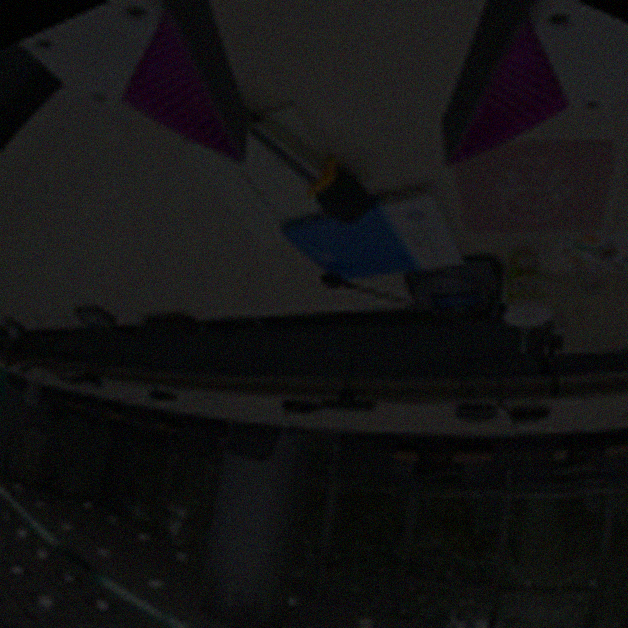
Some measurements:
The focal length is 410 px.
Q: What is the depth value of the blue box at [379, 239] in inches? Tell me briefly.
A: Looks like 28.5 inches.
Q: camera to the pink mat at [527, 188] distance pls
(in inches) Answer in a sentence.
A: The camera is 22.0 inches from the pink mat at [527, 188].
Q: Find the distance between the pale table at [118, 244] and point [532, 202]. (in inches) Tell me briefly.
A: Straight line: 37.0 inches.
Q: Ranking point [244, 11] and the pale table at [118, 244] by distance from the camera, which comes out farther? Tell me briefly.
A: Farther: the pale table at [118, 244]
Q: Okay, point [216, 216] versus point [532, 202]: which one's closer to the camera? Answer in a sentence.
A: Point [532, 202] is nearer the lens.
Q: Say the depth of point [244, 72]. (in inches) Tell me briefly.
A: Estimated at 18.5 inches.
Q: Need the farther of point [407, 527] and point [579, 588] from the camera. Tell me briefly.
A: Looks like point [407, 527].
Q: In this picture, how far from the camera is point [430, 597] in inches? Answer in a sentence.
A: That's 167.8 inches.
